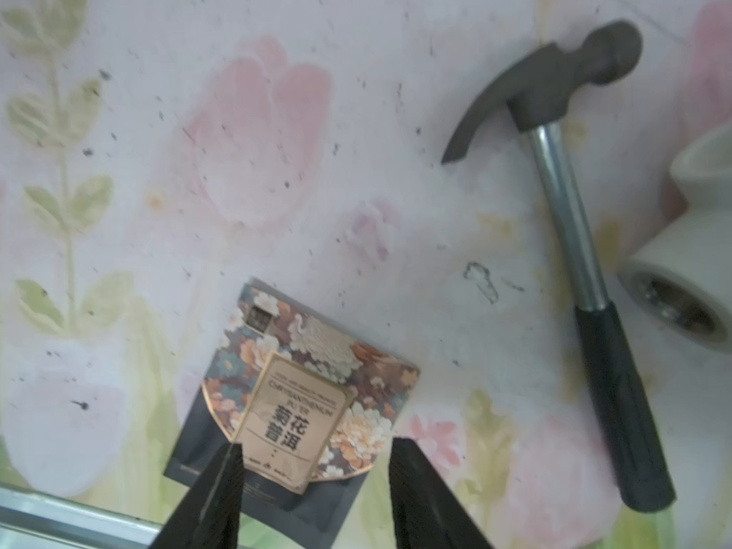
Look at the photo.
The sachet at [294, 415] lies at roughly 0.15 m from the camera.
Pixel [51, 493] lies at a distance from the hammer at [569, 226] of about 0.24 m.
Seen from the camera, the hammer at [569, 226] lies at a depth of 0.14 m.
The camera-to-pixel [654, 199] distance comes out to 0.15 m.
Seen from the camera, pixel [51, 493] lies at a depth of 0.14 m.
